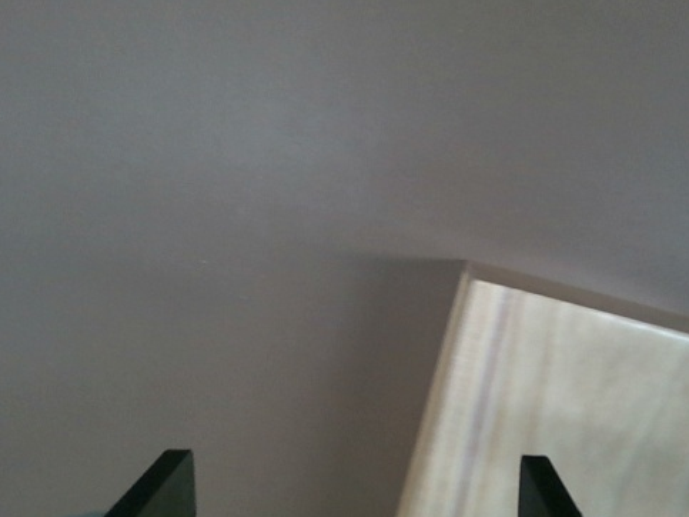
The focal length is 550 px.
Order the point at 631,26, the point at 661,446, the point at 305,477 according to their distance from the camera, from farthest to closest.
the point at 305,477, the point at 631,26, the point at 661,446

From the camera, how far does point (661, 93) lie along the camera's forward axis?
0.581 metres

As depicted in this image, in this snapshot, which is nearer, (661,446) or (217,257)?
(661,446)

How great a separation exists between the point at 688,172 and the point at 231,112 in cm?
52.5

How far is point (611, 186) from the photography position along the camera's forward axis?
0.596 meters

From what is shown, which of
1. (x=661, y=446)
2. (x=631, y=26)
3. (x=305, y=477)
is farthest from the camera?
(x=305, y=477)

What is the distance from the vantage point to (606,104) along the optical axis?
59.2cm

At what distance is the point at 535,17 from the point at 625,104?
0.138 metres

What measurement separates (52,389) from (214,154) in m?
0.374

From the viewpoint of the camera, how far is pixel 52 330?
736 millimetres

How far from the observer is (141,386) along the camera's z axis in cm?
71.8

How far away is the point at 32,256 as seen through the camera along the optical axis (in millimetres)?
735

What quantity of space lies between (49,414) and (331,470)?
37.9 cm

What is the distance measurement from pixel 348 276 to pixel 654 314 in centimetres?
35.2

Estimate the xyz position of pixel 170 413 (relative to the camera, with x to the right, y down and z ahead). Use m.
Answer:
(-0.219, 0.197, 0.713)

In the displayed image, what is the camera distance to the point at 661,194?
58.6cm

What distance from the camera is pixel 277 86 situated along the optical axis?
0.661 meters

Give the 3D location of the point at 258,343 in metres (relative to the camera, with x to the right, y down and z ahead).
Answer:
(-0.103, 0.104, 0.685)

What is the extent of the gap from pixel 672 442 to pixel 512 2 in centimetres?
47.7

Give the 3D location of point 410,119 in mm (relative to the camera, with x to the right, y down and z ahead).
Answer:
(76, -159, 634)

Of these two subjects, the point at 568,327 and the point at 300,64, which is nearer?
the point at 568,327

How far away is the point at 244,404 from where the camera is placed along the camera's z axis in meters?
0.693

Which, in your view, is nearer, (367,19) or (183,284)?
(367,19)
